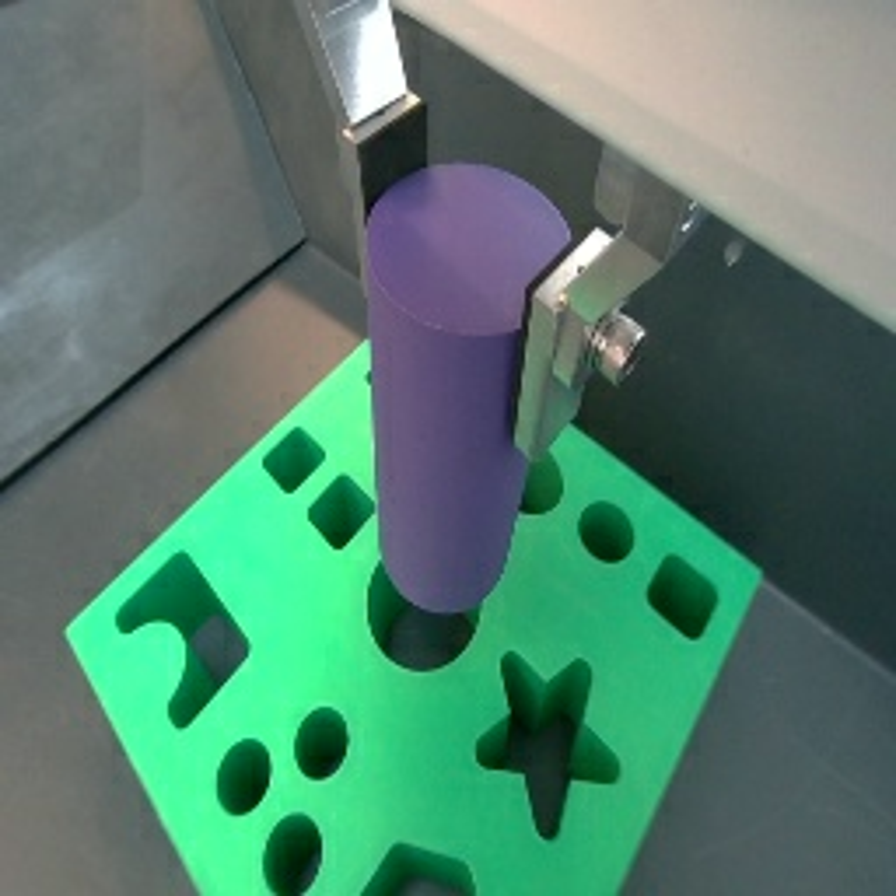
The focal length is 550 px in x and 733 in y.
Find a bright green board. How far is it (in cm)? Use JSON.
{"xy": [624, 666], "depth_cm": 23.1}
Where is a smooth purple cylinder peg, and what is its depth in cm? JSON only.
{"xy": [453, 250], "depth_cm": 13.2}
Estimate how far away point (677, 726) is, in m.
0.22
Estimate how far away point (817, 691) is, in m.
0.27
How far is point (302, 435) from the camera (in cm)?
30.7
